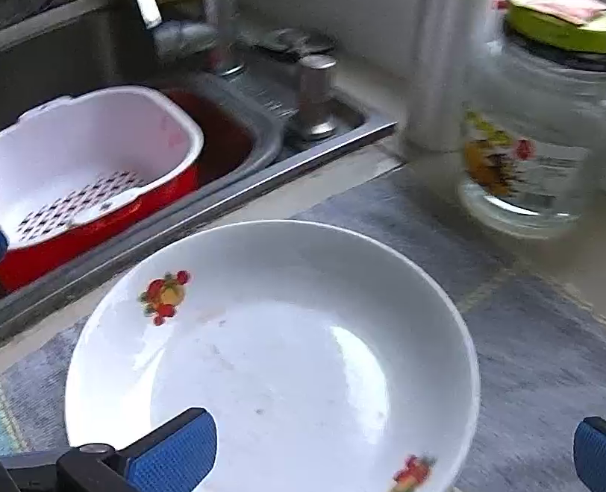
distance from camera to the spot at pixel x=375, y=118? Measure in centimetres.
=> 45.1 centimetres
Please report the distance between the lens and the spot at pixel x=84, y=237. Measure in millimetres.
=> 358 millimetres
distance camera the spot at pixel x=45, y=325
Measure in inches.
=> 12.3 inches
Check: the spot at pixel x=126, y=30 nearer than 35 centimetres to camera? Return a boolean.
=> false
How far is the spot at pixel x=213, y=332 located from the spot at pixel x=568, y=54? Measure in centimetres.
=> 24.4 centimetres
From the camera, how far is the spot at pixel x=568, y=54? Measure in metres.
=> 0.272 metres
